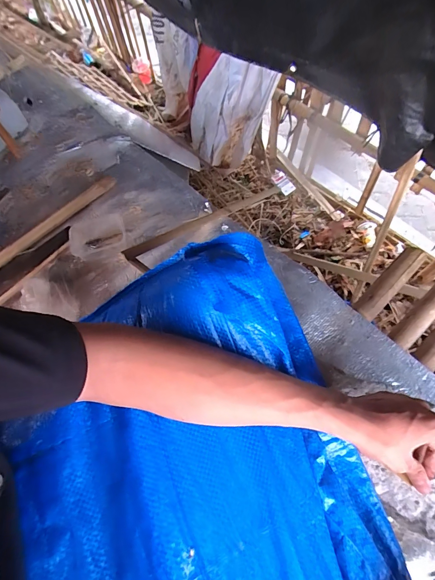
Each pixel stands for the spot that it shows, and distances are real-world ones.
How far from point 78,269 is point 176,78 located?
975 mm

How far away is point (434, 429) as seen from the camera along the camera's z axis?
33.1cm

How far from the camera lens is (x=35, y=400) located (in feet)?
0.753

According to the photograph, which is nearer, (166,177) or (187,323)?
(187,323)

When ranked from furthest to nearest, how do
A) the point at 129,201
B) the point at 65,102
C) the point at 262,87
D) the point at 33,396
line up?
1. the point at 262,87
2. the point at 65,102
3. the point at 129,201
4. the point at 33,396

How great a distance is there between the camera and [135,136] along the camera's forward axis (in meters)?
1.069

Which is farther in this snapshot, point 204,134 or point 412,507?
point 204,134

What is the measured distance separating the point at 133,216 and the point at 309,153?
2.898 feet

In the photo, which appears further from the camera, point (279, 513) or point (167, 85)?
point (167, 85)

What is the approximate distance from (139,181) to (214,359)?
0.542 metres

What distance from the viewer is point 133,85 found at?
64.01 inches

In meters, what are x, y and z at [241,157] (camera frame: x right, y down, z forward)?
(0.089, -0.491, 1.201)

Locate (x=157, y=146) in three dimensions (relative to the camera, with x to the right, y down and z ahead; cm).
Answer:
(-20.6, -49.0, 110.3)

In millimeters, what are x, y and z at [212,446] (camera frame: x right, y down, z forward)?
(-6, 163, 332)

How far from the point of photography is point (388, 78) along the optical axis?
27.34 inches

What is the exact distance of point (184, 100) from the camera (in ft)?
4.214

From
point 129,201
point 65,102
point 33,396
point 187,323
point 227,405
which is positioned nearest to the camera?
point 33,396

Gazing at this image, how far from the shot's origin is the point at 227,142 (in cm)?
127.1

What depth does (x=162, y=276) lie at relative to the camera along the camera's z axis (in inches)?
14.92

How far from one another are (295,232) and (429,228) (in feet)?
4.640

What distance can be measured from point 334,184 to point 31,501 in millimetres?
1468

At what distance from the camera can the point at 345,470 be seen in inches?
15.28

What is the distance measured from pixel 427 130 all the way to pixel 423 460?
24.58 inches
